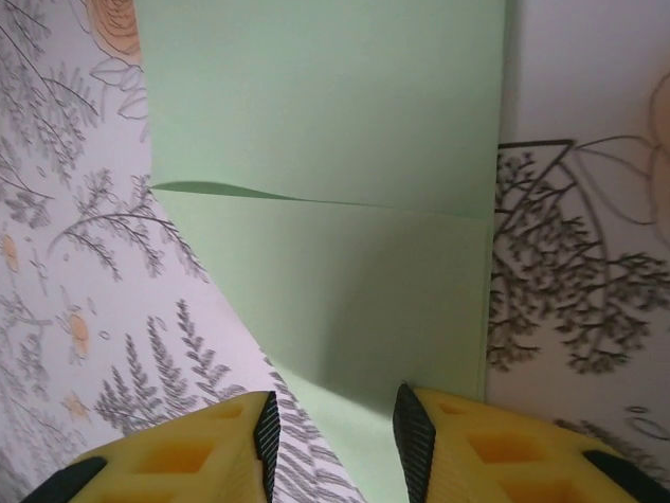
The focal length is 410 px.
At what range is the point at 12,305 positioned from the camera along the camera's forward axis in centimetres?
20.1

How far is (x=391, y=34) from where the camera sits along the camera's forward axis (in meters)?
0.077

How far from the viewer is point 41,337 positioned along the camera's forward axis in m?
0.191

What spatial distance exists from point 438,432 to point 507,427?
1.2 centimetres

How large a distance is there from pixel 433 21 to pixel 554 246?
0.146ft

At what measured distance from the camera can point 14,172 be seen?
170 millimetres

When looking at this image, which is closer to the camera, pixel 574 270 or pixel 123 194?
pixel 574 270

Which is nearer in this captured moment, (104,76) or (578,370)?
(578,370)

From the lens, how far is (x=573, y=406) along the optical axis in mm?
74

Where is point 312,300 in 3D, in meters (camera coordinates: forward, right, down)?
(0.100, -0.005, 0.012)

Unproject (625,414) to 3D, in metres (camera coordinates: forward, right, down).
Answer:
(0.070, 0.050, 0.028)

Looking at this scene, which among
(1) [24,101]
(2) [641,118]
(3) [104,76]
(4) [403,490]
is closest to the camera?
(2) [641,118]

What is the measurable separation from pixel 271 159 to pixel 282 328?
1.69 inches

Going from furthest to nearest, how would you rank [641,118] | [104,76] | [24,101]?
[24,101] > [104,76] > [641,118]

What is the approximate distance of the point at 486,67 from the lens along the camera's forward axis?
2.73 inches

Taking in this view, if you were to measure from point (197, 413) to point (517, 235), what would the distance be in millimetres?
68

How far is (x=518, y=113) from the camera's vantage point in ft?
0.226

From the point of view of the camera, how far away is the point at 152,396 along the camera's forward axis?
15.0 centimetres

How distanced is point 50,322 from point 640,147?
0.710 feet

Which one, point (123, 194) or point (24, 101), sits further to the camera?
point (24, 101)

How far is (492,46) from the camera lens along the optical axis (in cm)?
6.8

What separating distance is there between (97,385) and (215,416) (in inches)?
4.92

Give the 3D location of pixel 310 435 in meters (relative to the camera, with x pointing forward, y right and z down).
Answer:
(0.111, -0.007, 0.050)
